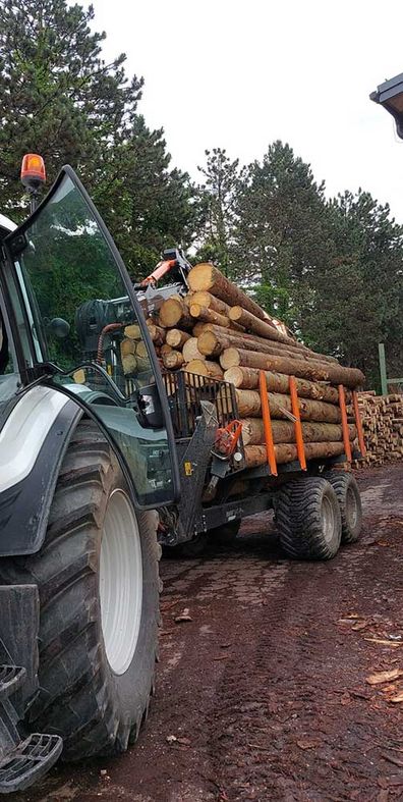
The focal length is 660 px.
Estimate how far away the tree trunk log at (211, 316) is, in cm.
612.9
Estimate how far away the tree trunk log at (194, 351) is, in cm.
611.3
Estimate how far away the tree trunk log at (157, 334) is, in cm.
614.1
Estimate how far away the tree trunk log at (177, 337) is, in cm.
609.0
